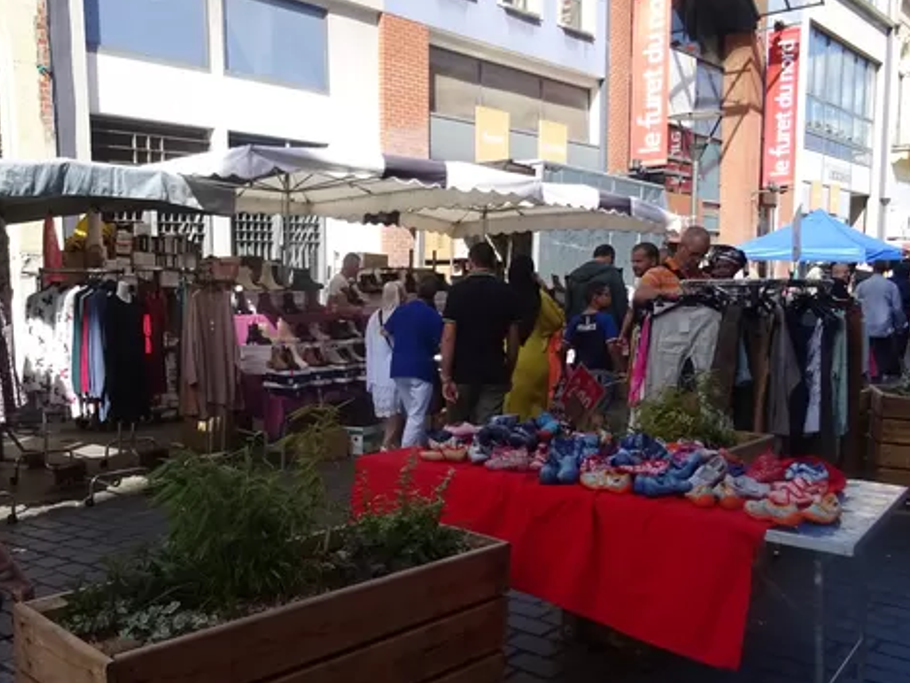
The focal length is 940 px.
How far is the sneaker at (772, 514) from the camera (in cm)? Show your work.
Edges: (743, 506), (802, 519)
True span parallel to the image plane ≈ 19.7 cm
Span in pixels = √((802 - 743)² + (519 - 506)²) = 60 px
Depth = focal length · true span / span in pixels = 940 · 19.7 / 60 = 308.6 cm
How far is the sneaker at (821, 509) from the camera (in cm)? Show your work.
Edges: (800, 511), (841, 511)
True span parallel to the image plane ≈ 13.4 cm
Span in pixels = 841 - 800 = 41 px
Depth = focal length · true span / span in pixels = 940 · 13.4 / 41 = 307.2 cm
